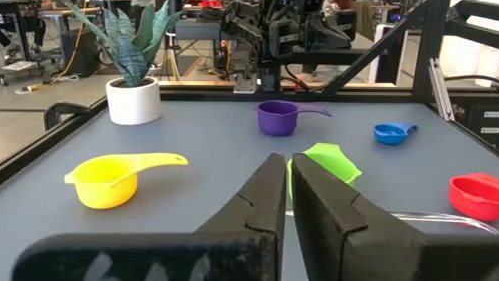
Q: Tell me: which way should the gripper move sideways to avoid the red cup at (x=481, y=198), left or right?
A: Left
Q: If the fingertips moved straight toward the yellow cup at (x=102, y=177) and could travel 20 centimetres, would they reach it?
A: No
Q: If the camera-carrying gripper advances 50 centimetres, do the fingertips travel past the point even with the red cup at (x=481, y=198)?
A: Yes
